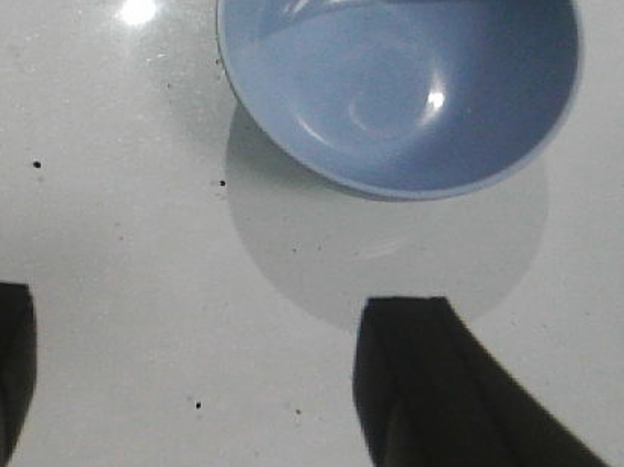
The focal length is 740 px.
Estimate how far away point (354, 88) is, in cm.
32.6
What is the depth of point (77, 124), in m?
0.320
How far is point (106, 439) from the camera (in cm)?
28.1
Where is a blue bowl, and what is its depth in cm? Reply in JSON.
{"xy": [398, 26], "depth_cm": 33.3}
